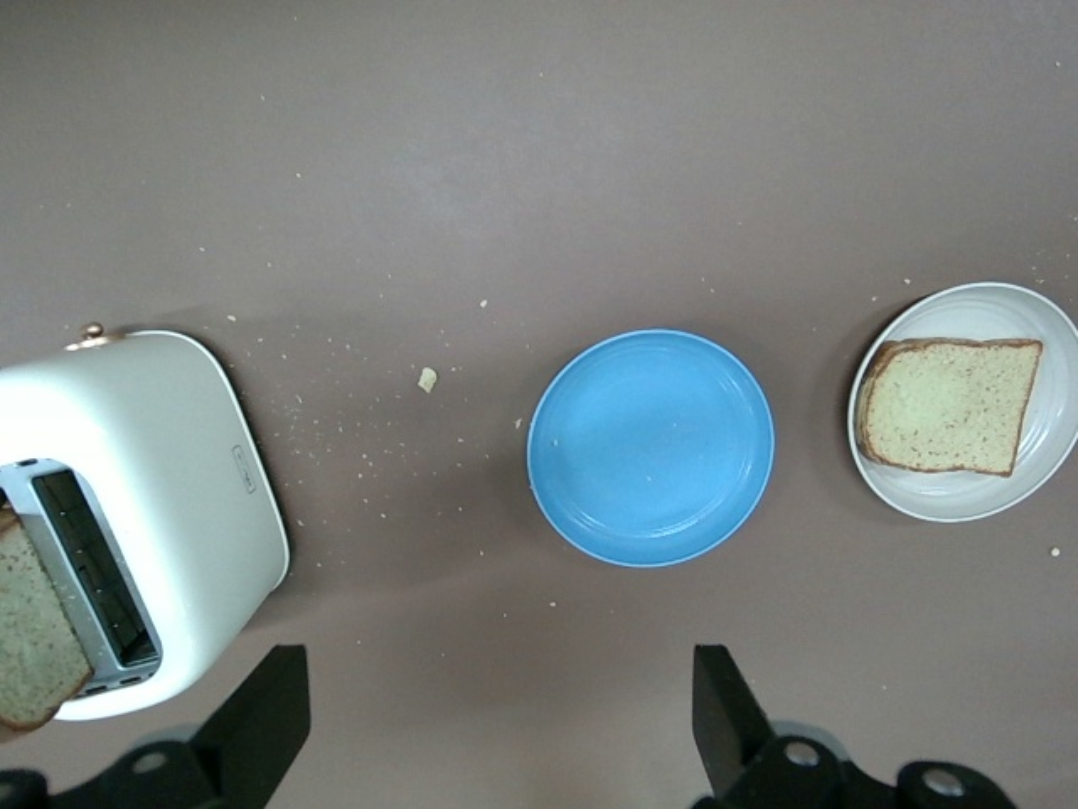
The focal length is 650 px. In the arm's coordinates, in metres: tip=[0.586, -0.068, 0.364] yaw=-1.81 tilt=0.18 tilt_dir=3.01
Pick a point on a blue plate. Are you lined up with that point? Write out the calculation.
Blue plate: pixel (652, 430)
Going straight down, the gripper lands at: (521, 365)
Gap right in the image ≈ 0.106 m
Gap up in the image ≈ -0.054 m
Image right, in the arm's axes = (cos(yaw), sin(yaw)) = (cos(-1.81), sin(-1.81)) = (-0.237, -0.972)
Image up, in the arm's axes = (-sin(yaw), cos(yaw)) = (0.972, -0.237)
Move = gap right × image right + gap up × image up = 0.106 × (-0.237, -0.972) + (-0.054) × (0.972, -0.237) = (-0.078, -0.090) m
New position = tip + move = (0.586, -0.068) + (-0.078, -0.090) = (0.508, -0.158) m
Distance to move = √((-0.078)² + (-0.090)²) = 0.119 m
Lined up (within 0.02 m)? 0.119 ≥ 0.02, so no
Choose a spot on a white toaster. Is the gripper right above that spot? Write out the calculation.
White toaster: pixel (137, 487)
Going straight down, the gripper lands at: (521, 365)
Gap right in the image ≈ -0.221 m
Gap up in the image ≈ -0.034 m
Image right, in the arm's axes = (cos(yaw), sin(yaw)) = (cos(-1.81), sin(-1.81)) = (-0.237, -0.972)
Image up, in the arm's axes = (-sin(yaw), cos(yaw)) = (0.972, -0.237)
Move = gap right × image right + gap up × image up = -0.221 × (-0.237, -0.972) + (-0.034) × (0.972, -0.237) = (0.019, 0.223) m
New position = tip + move = (0.586, -0.068) + (0.019, 0.223) = (0.605, 0.155) m
Distance to move = √(0.019² + 0.223²) = 0.224 m
Lined up (within 0.02 m)? 0.224 ≥ 0.02, so no
